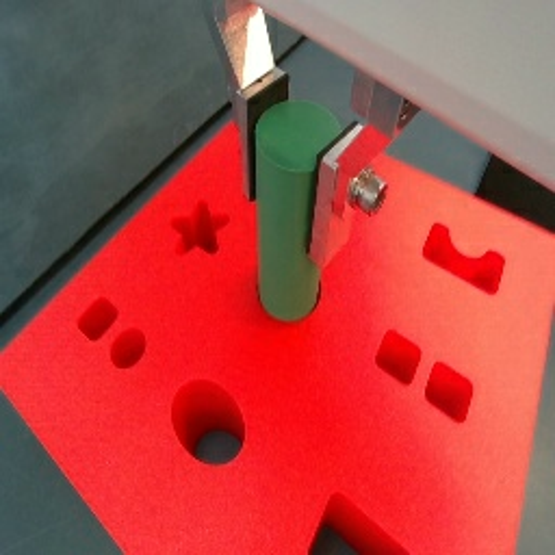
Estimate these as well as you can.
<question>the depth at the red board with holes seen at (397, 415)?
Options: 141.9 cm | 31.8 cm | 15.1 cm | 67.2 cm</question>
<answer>15.1 cm</answer>
